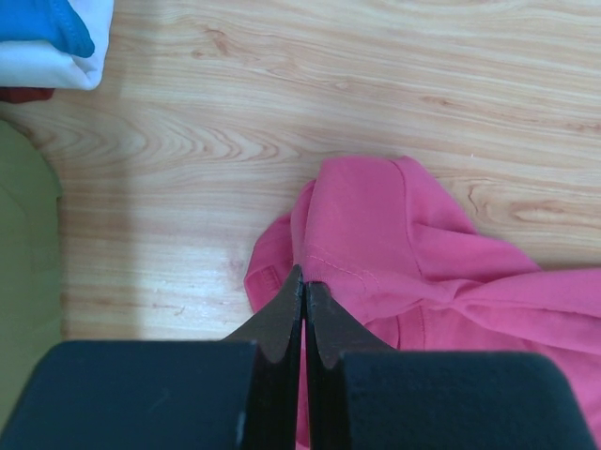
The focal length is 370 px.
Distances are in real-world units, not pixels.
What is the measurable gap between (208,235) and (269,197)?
0.185 feet

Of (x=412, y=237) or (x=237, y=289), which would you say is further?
(x=237, y=289)

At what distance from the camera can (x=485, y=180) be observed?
1.018 ft

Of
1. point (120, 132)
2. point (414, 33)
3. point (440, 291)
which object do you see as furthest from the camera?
point (414, 33)

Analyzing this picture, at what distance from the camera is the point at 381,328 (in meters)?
0.274

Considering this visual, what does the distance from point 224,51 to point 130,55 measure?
0.071 meters

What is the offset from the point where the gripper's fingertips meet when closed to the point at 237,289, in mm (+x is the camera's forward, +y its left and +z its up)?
(141, 54, -28)

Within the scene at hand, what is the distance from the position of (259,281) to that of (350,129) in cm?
14.1

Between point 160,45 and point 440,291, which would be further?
point 160,45

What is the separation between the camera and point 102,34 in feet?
0.830

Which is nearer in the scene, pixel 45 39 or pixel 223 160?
pixel 45 39

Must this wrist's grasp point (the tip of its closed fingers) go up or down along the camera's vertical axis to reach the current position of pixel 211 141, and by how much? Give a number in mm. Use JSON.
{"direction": "up", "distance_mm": 88}

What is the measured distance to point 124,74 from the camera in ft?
0.910

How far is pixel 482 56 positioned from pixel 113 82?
0.984 ft

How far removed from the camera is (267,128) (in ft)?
0.952

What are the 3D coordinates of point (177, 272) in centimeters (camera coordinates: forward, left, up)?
(28.5, 10.0, -3.5)

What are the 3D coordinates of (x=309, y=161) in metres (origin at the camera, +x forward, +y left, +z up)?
(0.294, -0.002, 0.053)

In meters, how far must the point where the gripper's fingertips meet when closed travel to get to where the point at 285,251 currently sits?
0.125

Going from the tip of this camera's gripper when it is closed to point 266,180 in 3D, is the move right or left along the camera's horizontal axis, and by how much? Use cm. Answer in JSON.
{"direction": "left", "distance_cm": 3.1}

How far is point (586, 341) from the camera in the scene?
0.282 meters

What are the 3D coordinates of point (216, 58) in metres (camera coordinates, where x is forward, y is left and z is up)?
(0.285, 0.071, 0.132)

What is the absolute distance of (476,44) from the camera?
30.7 centimetres

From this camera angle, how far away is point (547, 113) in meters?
0.315

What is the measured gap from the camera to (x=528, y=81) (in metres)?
0.312

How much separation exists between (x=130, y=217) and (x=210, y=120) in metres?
0.097

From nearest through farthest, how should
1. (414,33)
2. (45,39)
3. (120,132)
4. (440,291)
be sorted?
(45,39) → (440,291) → (120,132) → (414,33)

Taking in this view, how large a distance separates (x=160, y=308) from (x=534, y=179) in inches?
13.02
